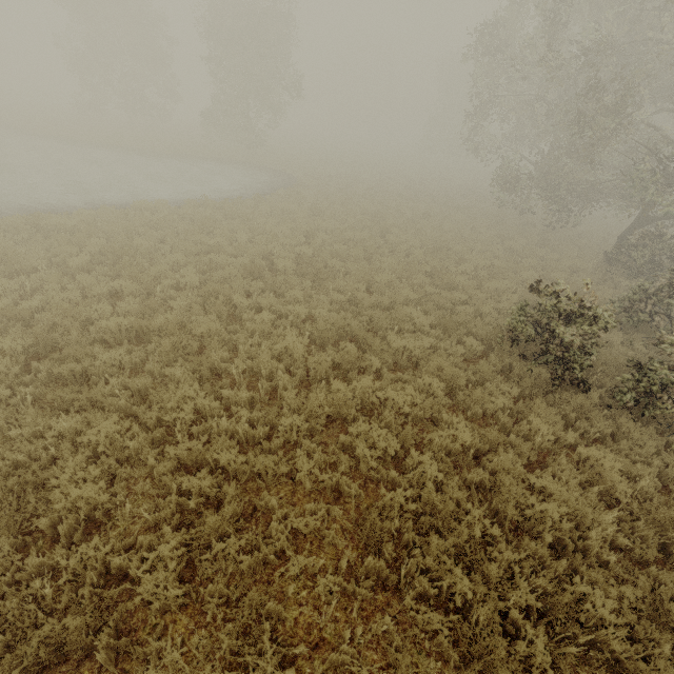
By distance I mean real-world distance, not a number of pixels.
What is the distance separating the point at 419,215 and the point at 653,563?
18016 millimetres

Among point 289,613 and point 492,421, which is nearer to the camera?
point 289,613

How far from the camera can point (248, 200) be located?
56.3 ft

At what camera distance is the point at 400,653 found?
3.81m

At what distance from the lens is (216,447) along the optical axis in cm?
527

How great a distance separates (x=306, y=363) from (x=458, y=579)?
467cm

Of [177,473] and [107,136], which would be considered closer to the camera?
[177,473]

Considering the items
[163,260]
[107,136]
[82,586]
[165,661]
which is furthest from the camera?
[107,136]

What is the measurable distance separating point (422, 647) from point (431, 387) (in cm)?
421

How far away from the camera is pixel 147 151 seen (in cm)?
2744

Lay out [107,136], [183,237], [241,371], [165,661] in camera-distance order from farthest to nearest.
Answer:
1. [107,136]
2. [183,237]
3. [241,371]
4. [165,661]

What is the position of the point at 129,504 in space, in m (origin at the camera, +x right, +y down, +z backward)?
(-2.70, 2.18, -4.38)

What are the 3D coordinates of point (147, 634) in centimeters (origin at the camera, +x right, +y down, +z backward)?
(-205, 322, -365)

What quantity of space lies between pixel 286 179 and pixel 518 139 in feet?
59.9

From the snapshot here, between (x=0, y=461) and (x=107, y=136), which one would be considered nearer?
(x=0, y=461)

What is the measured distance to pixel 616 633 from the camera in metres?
3.85

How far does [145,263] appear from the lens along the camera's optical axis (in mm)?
10125

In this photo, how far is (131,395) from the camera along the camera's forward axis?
6.01 meters

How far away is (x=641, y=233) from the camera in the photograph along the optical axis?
48.0 ft

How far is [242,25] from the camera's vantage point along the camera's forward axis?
1017 inches

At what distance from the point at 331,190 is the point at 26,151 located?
2002 cm
